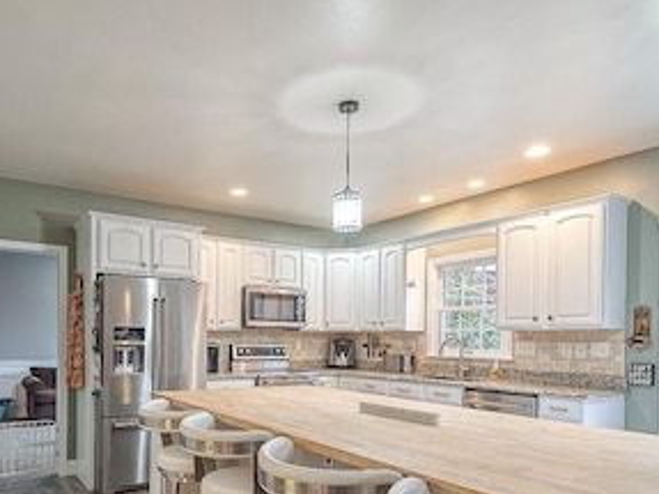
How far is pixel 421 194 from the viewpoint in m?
5.08

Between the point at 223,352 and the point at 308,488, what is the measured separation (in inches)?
159

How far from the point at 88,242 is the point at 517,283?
352 cm

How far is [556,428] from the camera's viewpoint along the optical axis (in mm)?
2156

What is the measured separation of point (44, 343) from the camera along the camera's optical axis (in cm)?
689

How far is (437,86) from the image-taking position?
2989 millimetres

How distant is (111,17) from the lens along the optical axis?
7.37ft

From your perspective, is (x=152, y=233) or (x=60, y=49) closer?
(x=60, y=49)

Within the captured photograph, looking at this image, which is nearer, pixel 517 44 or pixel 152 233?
pixel 517 44

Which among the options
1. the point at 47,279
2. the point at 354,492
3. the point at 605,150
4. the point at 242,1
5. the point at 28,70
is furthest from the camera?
the point at 47,279

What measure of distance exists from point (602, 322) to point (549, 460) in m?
2.64

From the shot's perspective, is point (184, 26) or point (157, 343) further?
point (157, 343)

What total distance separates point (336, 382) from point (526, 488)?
4.43 metres

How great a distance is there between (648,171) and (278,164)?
2552 mm

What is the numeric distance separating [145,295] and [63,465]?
1736 millimetres

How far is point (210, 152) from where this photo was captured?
12.3ft

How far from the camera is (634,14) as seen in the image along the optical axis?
2464 mm

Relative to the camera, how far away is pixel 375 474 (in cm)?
135

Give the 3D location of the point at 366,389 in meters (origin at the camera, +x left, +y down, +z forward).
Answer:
(-0.35, 1.57, 5.37)

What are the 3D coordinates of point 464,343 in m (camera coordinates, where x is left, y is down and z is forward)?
(-1.29, 1.03, 5.27)

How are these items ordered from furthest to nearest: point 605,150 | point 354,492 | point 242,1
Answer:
point 605,150
point 242,1
point 354,492

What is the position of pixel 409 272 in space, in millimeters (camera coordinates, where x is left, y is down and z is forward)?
(-779, 344, 5617)

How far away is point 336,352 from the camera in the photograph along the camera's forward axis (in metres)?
6.07
